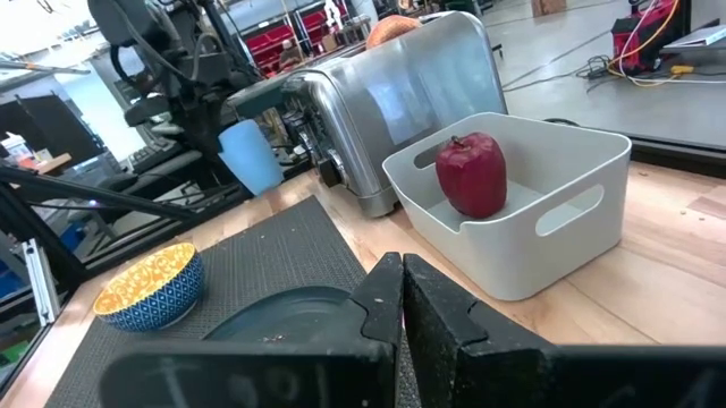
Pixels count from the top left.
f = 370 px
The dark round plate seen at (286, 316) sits 339 mm from the camera.
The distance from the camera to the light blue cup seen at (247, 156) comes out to 571 mm.
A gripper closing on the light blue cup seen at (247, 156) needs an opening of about 71 mm.
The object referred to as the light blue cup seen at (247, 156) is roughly 114 mm long.
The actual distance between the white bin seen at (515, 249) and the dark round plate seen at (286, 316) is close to 212 mm.
